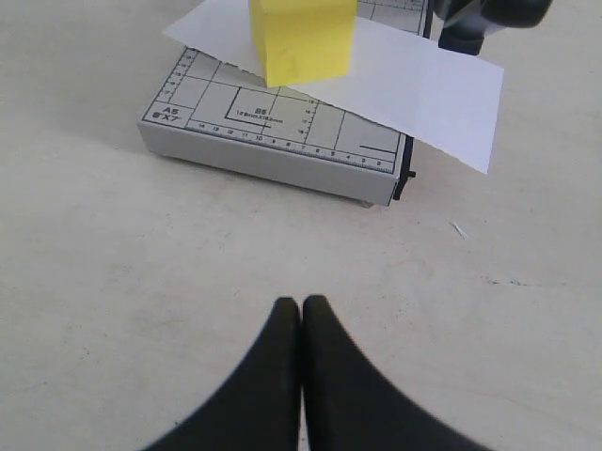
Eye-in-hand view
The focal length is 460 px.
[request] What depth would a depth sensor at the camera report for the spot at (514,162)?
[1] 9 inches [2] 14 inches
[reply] [2] 14 inches
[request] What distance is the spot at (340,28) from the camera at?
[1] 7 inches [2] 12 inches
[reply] [2] 12 inches
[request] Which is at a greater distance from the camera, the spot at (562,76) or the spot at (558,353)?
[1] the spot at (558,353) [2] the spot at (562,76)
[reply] [2] the spot at (562,76)
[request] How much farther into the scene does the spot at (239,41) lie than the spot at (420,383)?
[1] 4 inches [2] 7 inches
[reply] [1] 4 inches
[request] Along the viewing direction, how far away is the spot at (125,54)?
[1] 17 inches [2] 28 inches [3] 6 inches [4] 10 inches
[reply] [1] 17 inches
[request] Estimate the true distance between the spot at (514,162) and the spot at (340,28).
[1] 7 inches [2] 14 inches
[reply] [1] 7 inches
